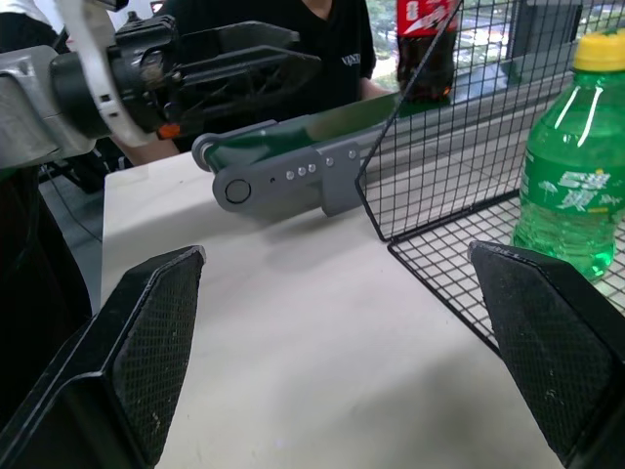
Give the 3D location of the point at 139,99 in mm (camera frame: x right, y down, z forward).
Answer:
(-95, -76, 216)

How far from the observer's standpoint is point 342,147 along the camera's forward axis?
34.2cm

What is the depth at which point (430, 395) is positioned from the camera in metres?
0.209

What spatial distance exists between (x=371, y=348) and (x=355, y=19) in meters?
0.826

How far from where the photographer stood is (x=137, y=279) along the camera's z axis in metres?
0.073

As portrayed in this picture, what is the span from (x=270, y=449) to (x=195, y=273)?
0.464 ft

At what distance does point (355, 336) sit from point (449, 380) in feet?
0.201

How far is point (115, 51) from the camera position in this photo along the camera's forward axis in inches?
8.30

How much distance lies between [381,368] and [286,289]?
0.320ft

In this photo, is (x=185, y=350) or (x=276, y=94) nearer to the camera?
(x=185, y=350)

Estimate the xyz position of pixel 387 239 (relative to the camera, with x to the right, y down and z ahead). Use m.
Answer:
(0.066, 0.005, 0.322)

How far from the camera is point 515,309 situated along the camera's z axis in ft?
0.267

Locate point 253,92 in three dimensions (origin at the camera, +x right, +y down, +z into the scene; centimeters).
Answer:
(-3.0, -7.9, 21.5)

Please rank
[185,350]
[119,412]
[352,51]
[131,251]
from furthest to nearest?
[352,51] → [131,251] → [185,350] → [119,412]

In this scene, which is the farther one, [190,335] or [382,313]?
[382,313]

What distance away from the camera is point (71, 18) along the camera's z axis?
19.3cm

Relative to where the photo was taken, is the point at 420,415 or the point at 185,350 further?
the point at 420,415

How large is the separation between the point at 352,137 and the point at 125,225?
0.848 ft

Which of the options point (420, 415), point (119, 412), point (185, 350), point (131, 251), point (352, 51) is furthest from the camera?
point (352, 51)

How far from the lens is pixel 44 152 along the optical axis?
0.738 ft

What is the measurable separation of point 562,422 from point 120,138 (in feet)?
0.799

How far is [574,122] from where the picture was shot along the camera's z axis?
205mm

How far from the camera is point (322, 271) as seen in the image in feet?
1.004
